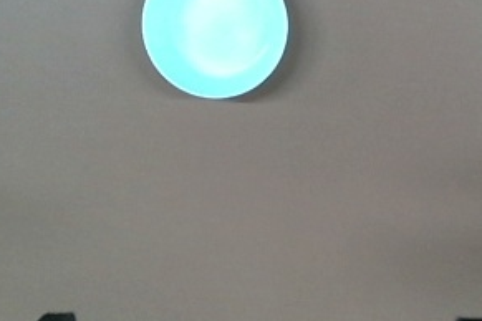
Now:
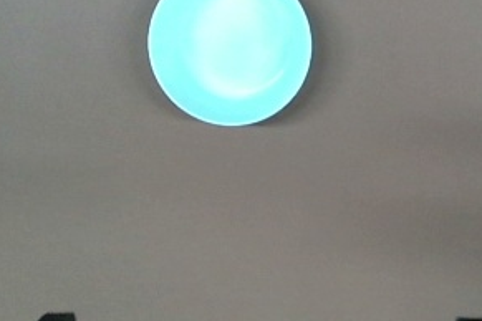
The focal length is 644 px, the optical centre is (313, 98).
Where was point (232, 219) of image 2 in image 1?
[221, 188]
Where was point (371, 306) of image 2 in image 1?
[351, 267]
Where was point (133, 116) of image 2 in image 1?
[129, 95]
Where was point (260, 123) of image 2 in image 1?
[244, 96]
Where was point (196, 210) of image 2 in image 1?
[188, 181]
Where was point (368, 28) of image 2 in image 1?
[340, 10]
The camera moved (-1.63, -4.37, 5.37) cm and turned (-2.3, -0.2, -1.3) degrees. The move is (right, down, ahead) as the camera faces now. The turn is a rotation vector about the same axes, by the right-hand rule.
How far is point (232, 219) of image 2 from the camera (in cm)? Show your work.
Match in image 1: (221, 188)
Lens distortion: small
Without the rotation = (221, 188) rotated by (2.3, 0.2, 1.3) degrees = (222, 160)
Shift in y = 160 - 219 = -59 px
Pixels from centre = 160 - 98 = 62 px
Depth = (focal length * move down - pixels from centre * move ahead) / shift = (644 * (-4.37) - 62 * 5.37) / (-59) = (-2814.28 - 332.94) / (-59) = -3147.22 / (-59) = 53.3 cm
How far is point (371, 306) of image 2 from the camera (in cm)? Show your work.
Match in image 1: (351, 267)
Lens distortion: small
Without the rotation = (351, 267) rotated by (2.3, 0.2, 1.3) degrees = (349, 241)
Shift in y = 241 - 306 = -65 px
Pixels from centre = 241 - 98 = 143 px
Depth = (focal length * move down - pixels from centre * move ahead) / shift = (644 * (-4.37) - 143 * 5.37) / (-65) = (-2814.28 - 767.91) / (-65) = -3582.19 / (-65) = 55.1 cm
